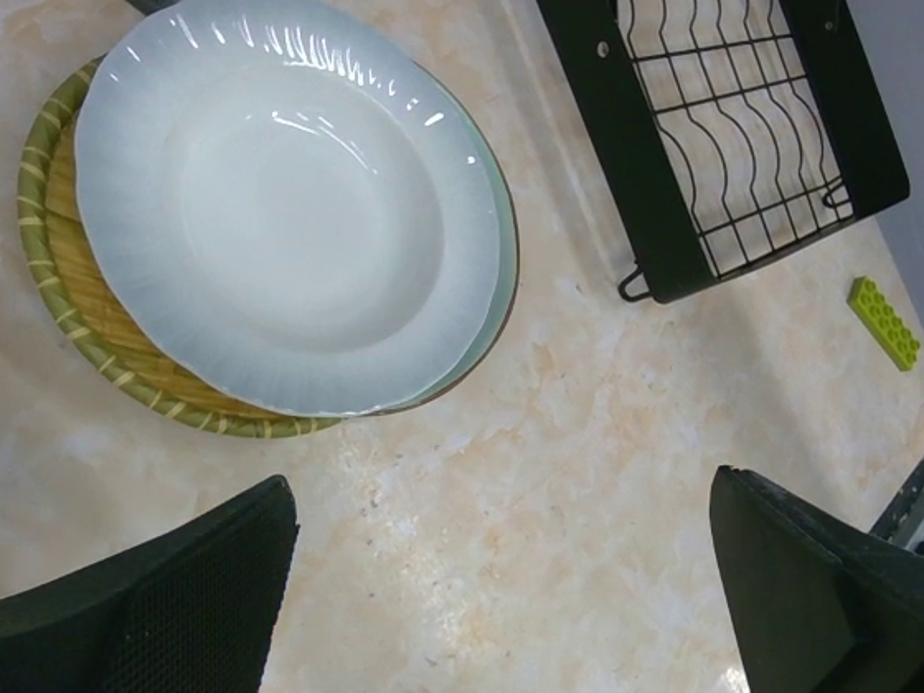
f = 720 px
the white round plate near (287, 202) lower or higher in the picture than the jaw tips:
higher
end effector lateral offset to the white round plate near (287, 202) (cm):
left 10.3
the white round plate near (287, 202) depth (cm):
32.6
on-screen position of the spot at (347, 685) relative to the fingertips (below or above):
below
